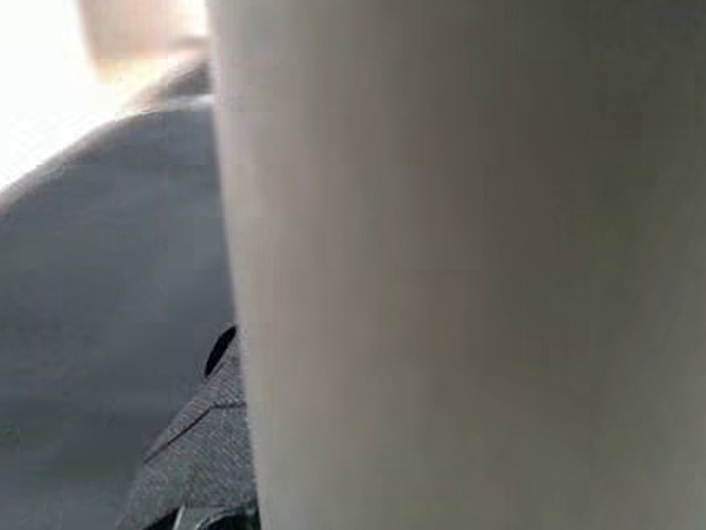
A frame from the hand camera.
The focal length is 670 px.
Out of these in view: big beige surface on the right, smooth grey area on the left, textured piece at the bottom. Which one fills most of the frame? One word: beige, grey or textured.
Beige

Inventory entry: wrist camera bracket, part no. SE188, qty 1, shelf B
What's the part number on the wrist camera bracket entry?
The bracket's part number is SE188.

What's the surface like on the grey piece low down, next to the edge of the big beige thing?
It has a fine woven-looking texture with a thin dark line running across it.

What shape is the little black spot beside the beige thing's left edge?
Narrow slanted oval

Which has the lower depth value, the point @ x=510, y=209 or the surface at x=203, y=448?
point @ x=510, y=209

The surface at x=181, y=455 and the surface at x=558, y=33: which is further from the camera?
surface at x=181, y=455

